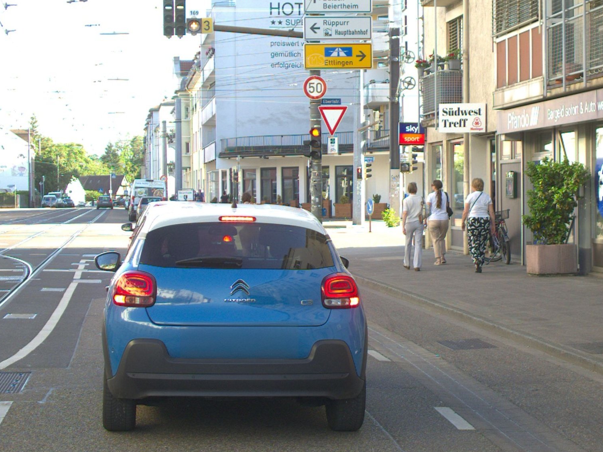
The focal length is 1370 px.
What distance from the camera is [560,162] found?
2278cm

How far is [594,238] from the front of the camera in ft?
73.9

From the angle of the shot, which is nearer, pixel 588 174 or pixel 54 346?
pixel 54 346

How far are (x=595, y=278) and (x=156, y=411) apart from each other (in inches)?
561

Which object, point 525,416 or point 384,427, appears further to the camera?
point 525,416

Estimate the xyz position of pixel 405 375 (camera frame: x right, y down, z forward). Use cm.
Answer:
(92, 132, 1220)

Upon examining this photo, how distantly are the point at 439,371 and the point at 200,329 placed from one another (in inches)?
192

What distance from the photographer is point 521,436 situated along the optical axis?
360 inches

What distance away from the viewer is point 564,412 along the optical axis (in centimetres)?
999

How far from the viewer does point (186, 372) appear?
26.8 feet

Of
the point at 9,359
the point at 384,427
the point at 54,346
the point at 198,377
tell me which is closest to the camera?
the point at 198,377

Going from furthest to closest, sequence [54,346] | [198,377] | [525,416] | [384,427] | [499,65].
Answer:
[499,65] → [54,346] → [525,416] → [384,427] → [198,377]

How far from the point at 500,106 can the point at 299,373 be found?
2063 centimetres

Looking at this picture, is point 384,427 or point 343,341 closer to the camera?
point 343,341

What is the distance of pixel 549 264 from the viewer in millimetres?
22153

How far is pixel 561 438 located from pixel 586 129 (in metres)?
14.7

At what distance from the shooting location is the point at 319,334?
829cm

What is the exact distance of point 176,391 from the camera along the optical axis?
816 cm

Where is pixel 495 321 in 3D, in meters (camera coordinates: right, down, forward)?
(2.27, 1.12, 16.08)

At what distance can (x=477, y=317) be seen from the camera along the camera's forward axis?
16.8 m

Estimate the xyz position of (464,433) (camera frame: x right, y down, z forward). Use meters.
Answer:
(1.09, 1.38, 9.18)

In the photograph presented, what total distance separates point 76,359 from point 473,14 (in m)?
19.3

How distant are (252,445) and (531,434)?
1.98 m
